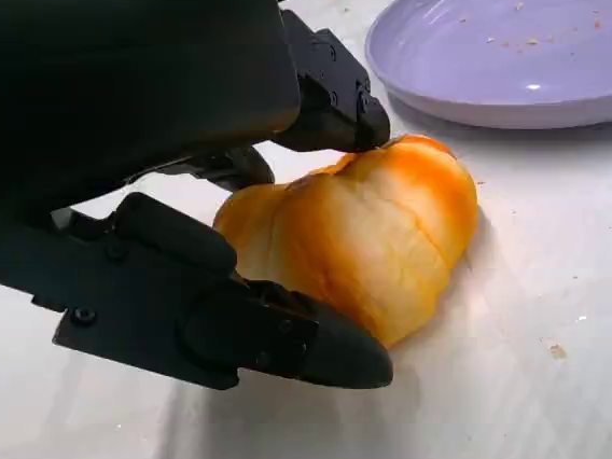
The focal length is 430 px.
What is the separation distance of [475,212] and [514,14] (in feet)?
0.57

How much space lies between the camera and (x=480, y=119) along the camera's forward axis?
17.5 cm

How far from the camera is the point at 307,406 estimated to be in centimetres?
12.9

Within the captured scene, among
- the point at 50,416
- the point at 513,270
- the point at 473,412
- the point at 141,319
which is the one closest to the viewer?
the point at 141,319

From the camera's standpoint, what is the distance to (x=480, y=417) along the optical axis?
110 millimetres

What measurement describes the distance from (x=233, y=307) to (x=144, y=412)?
0.09 meters

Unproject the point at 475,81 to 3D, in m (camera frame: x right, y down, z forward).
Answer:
(0.086, -0.075, 0.214)

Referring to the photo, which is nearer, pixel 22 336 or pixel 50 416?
pixel 50 416

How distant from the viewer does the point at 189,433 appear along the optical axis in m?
0.14

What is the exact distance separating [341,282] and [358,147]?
0.159 feet

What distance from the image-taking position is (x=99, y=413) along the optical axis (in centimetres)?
15.5

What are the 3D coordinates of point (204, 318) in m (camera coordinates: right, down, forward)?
(-0.020, 0.018, 0.084)

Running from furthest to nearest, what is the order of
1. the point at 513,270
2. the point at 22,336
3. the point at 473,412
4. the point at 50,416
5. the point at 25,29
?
1. the point at 22,336
2. the point at 50,416
3. the point at 513,270
4. the point at 473,412
5. the point at 25,29

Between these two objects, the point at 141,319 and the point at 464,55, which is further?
the point at 464,55

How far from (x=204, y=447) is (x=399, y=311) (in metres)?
0.07

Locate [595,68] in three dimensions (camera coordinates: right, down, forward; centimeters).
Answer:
(13.0, -7.3, 18.9)

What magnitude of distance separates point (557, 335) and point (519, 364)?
0.045 feet

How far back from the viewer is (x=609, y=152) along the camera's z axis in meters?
0.15

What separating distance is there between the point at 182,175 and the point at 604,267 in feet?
0.71

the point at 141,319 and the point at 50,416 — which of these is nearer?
the point at 141,319

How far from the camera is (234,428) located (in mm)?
132

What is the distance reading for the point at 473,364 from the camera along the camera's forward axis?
0.12 metres

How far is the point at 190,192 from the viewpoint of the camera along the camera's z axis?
0.799 feet
